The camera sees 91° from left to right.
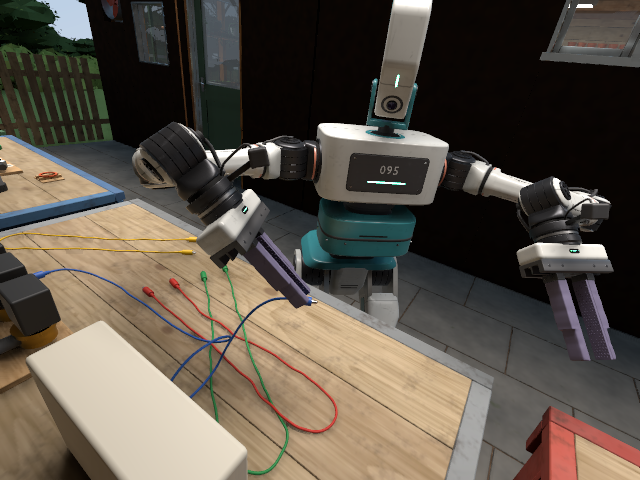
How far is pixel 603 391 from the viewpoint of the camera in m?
1.612

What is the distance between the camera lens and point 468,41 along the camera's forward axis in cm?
197.7

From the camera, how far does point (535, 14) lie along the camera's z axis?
1.766 meters

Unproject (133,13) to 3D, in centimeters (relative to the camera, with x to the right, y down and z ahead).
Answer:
(-215.7, -261.9, 361.8)

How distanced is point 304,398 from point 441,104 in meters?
2.238

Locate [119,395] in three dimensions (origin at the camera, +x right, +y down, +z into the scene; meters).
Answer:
(-0.199, 0.155, 0.311)

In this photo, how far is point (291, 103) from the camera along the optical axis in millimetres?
2859

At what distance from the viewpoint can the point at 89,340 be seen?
365mm

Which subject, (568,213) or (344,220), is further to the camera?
(344,220)

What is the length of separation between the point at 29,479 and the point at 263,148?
0.495 metres

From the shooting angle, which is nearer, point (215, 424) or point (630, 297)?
point (215, 424)

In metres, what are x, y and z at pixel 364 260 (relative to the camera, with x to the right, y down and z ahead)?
(0.152, 0.070, 1.068)

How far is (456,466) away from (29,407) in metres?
0.623

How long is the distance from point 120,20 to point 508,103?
458.2 cm

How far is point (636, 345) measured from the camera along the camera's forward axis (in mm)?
1952

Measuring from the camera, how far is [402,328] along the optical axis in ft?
6.117

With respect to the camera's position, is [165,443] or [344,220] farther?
[344,220]

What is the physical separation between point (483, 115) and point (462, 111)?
13.6 cm

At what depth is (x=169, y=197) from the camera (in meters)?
3.185

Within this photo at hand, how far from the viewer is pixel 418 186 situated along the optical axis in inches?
31.75

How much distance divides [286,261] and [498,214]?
7.227 ft

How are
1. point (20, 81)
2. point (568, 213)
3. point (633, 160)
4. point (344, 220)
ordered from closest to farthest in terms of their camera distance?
point (568, 213) → point (344, 220) → point (633, 160) → point (20, 81)

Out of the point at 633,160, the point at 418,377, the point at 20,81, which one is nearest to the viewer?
the point at 418,377
